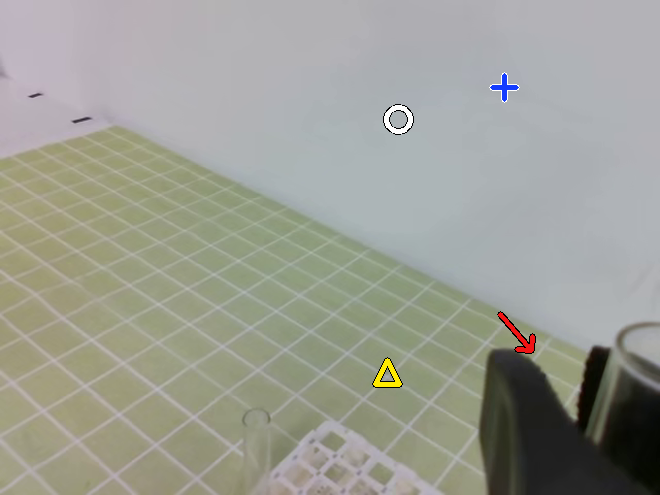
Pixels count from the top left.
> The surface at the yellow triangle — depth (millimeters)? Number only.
602
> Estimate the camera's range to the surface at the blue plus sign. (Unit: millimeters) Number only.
606
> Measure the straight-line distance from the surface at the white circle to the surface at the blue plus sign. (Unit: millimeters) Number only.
126
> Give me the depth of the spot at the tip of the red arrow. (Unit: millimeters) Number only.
653
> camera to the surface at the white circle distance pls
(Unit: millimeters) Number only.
695
